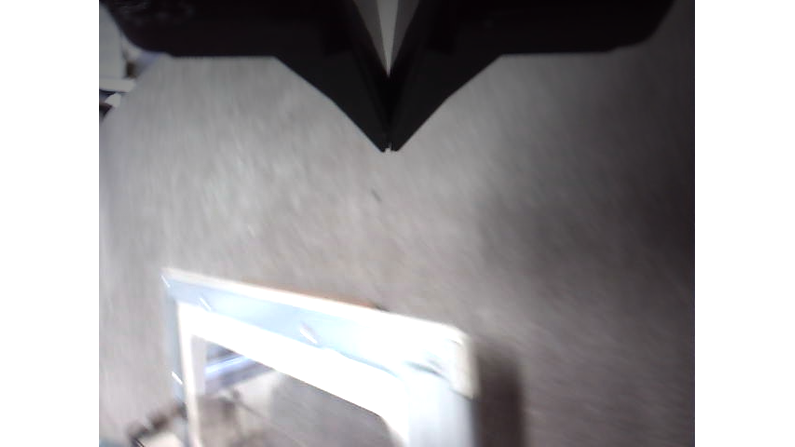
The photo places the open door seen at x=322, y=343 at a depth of 19 centimeters.
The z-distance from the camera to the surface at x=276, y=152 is 29 centimeters.
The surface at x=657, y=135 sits 13 centimeters from the camera.
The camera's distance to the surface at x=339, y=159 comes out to 24 centimeters.
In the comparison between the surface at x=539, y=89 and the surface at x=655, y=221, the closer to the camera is the surface at x=655, y=221.
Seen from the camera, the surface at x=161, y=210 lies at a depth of 48 centimeters.
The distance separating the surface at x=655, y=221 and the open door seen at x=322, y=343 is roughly 14 centimeters.
